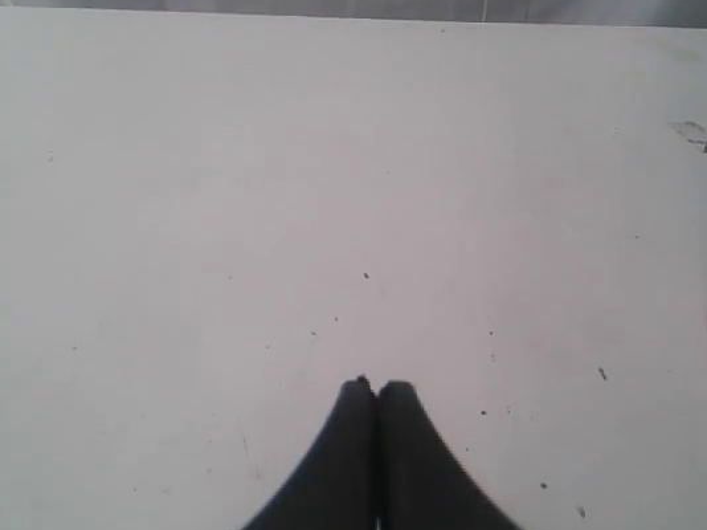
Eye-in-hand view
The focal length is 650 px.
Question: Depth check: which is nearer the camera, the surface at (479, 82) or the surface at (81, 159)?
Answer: the surface at (81, 159)

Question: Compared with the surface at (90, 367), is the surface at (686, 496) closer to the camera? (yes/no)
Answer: yes

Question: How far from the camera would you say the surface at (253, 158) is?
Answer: around 0.456 m

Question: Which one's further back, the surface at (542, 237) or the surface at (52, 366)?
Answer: the surface at (542, 237)

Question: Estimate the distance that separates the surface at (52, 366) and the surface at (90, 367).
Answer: around 0.017 m

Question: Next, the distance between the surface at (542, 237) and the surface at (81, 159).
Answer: around 0.311 m

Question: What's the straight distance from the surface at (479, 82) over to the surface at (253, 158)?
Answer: around 0.225 m

